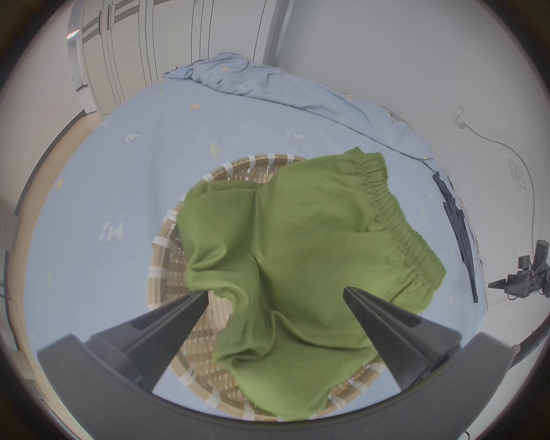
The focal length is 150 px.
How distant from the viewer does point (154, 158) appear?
225mm

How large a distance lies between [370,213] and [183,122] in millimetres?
423

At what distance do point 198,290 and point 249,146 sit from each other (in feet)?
0.922

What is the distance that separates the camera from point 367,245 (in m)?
0.114

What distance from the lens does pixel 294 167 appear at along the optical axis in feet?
0.449

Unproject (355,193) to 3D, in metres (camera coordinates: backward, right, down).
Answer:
(-0.116, 0.069, -0.023)

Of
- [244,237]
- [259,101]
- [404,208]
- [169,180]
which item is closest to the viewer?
[244,237]

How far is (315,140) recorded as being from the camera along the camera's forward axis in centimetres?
35.0

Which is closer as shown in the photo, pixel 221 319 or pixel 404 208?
pixel 221 319

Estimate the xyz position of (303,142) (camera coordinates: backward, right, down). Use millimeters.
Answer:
(-330, 70, -187)

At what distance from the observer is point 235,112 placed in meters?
0.340

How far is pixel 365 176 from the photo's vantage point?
0.116m

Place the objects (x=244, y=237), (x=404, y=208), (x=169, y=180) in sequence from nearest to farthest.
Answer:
(x=244, y=237) → (x=169, y=180) → (x=404, y=208)

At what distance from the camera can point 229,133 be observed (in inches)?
11.53

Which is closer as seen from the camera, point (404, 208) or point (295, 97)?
point (404, 208)

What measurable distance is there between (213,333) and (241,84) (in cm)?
63.7

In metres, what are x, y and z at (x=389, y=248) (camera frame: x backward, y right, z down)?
(-0.109, 0.101, 0.025)

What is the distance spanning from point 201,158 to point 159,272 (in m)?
0.225

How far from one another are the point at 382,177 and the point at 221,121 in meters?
0.360

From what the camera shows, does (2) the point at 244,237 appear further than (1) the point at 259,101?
No

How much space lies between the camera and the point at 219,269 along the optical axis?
0.096 meters

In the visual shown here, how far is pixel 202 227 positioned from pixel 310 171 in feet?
0.337

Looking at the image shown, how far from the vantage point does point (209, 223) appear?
10.3 centimetres
